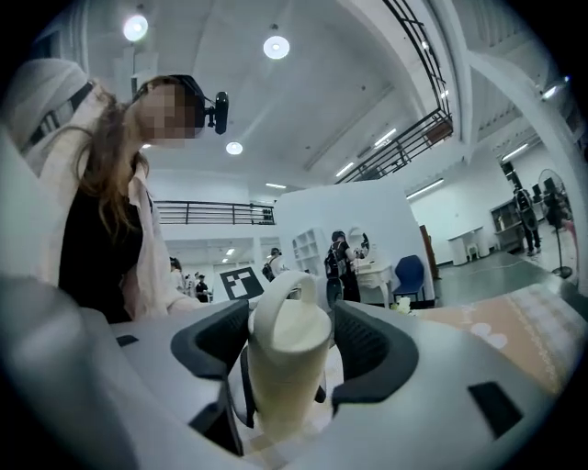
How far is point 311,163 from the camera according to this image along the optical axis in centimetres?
640.1

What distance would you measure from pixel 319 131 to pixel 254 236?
15.892 feet

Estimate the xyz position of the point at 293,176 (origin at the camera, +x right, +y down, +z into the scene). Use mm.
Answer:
(108, -2894, 6904)

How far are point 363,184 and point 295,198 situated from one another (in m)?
2.148

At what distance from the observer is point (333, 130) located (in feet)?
15.934

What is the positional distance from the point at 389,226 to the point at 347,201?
99.7 centimetres

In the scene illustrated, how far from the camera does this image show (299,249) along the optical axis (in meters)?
3.717

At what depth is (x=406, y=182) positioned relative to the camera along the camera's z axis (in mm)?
3179

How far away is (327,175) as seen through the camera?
7400 millimetres

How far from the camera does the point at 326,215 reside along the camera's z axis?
3201 millimetres

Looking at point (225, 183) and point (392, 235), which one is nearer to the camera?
point (392, 235)

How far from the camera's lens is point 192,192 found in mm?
4150

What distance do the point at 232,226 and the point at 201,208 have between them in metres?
1.245

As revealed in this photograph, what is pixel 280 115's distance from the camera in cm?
391.4

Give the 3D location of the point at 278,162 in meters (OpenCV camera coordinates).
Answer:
(-0.570, -3.186, 5.865)

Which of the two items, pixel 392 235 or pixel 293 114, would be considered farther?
pixel 293 114

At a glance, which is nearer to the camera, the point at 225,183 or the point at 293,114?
the point at 293,114

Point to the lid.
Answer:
[287,335]
